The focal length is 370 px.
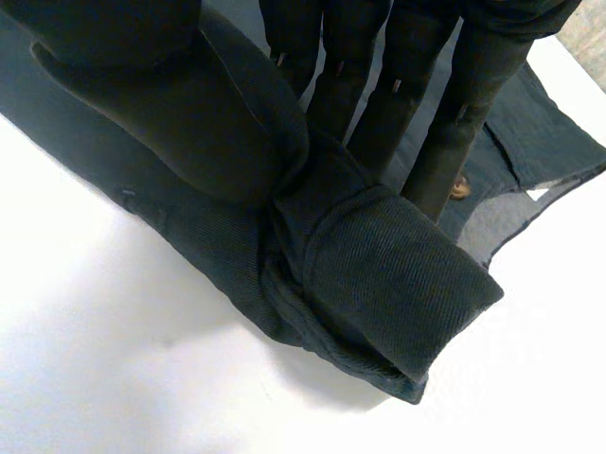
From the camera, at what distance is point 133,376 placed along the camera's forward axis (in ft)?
0.60

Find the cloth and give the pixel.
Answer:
[379,274]

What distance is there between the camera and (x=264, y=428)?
0.621ft

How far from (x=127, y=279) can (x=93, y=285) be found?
0.65 inches

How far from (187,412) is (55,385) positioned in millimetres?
63

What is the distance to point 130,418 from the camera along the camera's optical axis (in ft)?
0.58

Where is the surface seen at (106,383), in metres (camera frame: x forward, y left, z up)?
(0.180, 0.094, -0.078)

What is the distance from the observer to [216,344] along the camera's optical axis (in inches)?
7.81

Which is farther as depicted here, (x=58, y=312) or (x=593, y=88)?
(x=593, y=88)

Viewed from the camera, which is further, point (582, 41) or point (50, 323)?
point (582, 41)

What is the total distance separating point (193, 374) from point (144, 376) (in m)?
0.02

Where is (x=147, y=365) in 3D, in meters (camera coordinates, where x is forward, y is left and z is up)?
(0.187, 0.077, -0.071)

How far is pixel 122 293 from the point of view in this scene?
0.643ft

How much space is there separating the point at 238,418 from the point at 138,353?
0.06 m

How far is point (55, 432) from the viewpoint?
168 millimetres

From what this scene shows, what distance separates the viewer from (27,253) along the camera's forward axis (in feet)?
0.63

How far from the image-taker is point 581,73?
0.57 m
